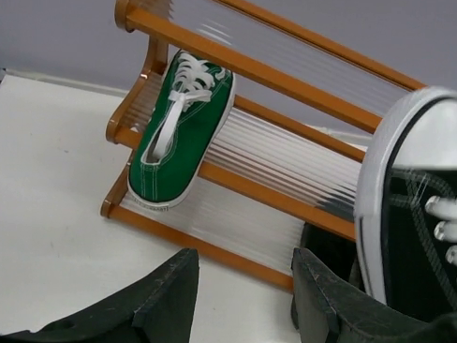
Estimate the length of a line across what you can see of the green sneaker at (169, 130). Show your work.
Real size ≈ 6.9 cm
Edges: (149, 121), (207, 147)
Size in the image = sqrt((207 - 149)^2 + (147 - 121)^2) = 64 px
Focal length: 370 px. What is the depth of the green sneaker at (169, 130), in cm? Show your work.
Depth = focal length * real size / size in the image = 370 * 6.9 / 64 = 39.9 cm
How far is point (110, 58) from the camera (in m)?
0.602
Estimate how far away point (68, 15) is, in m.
0.533
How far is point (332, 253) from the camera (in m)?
0.519
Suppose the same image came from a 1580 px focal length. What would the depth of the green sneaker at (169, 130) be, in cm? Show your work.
Depth = focal length * real size / size in the image = 1580 * 6.9 / 64 = 170.3 cm
